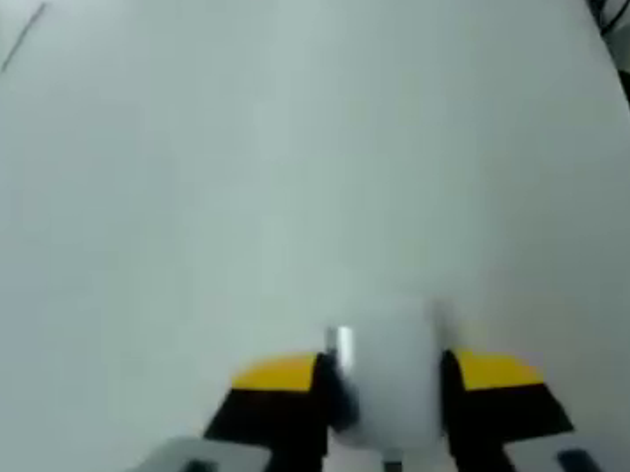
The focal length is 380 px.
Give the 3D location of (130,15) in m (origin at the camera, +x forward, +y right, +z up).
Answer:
(0.247, -0.167, 0.175)

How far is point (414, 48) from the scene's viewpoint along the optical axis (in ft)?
0.582

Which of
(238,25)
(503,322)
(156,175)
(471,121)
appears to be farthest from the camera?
(238,25)

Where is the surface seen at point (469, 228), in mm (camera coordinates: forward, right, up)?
(146, 64, 2)

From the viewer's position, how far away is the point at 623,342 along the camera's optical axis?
11.5cm

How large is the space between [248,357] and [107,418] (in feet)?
0.309

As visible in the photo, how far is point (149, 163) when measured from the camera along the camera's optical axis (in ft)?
0.625

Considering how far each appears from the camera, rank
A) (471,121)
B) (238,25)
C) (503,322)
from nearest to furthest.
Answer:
1. (503,322)
2. (471,121)
3. (238,25)

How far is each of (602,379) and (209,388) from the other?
0.547 feet

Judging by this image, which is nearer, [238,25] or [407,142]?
[407,142]

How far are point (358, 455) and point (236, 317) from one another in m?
0.076

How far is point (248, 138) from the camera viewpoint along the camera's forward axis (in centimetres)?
18.1

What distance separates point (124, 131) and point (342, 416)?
0.646 ft

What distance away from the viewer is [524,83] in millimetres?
158

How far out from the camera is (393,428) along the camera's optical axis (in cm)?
9.4

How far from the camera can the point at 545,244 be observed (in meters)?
0.136

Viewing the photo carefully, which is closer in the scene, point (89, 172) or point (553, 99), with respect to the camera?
point (553, 99)

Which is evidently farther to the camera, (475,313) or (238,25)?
(238,25)

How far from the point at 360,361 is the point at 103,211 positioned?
0.547 feet

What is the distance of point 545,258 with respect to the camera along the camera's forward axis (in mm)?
135

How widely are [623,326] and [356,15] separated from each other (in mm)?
220

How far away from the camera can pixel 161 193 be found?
0.183m

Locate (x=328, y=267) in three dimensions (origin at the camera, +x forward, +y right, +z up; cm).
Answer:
(15.4, 0.5, -1.3)
